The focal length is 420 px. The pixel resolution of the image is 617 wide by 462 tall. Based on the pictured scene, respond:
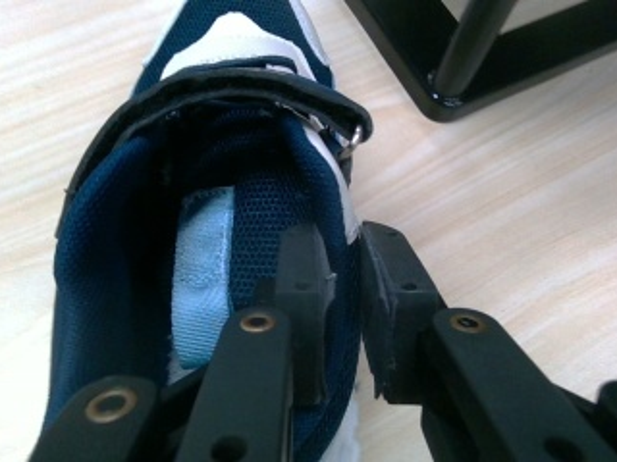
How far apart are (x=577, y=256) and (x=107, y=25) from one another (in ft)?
0.850

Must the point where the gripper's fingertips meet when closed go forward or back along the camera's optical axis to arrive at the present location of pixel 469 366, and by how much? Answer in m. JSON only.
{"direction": "back", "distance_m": 0.053}

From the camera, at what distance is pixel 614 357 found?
17.5 centimetres

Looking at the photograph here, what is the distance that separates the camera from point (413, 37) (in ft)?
0.684

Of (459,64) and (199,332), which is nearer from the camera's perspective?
(199,332)

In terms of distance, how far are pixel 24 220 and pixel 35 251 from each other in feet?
0.054

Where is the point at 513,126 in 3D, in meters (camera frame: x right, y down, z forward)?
(0.102, -0.052, 0.210)

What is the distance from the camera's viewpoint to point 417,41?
8.17 inches

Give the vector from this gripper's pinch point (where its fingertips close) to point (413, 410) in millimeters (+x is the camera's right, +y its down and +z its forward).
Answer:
(34, 64, 52)

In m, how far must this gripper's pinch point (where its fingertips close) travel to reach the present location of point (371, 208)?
0.083

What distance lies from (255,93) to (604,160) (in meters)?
0.190

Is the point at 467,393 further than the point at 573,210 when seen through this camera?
No

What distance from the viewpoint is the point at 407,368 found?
7.9 centimetres

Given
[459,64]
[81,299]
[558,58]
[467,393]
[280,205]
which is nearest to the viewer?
[467,393]

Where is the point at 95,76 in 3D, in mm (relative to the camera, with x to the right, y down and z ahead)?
(-108, -79, 208)

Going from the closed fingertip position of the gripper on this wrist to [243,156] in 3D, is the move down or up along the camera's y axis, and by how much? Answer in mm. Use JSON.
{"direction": "up", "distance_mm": 29}

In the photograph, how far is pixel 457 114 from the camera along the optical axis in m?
0.203

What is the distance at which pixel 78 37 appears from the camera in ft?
0.706

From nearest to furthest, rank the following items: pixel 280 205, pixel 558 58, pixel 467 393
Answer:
pixel 467 393 → pixel 280 205 → pixel 558 58

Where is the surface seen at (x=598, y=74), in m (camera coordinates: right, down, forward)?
(0.153, -0.083, 0.222)

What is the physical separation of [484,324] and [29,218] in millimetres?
192

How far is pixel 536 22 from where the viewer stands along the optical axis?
21.6cm

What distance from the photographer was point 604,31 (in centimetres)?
21.7

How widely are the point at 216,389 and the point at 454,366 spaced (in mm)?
35

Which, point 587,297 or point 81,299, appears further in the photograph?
point 587,297

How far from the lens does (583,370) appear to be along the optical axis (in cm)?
17.3

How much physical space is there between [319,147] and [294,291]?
0.038 meters
